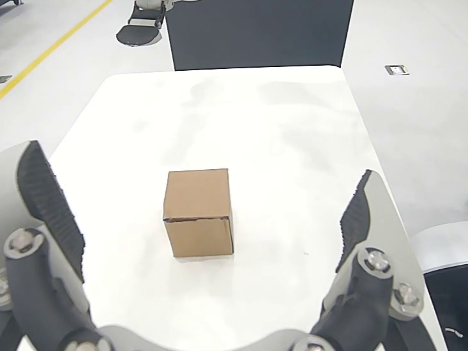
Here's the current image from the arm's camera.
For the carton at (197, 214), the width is 8.0 centimeters.
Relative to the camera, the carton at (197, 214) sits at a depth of 35.6 centimeters.
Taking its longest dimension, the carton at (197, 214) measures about 11.5 centimeters.
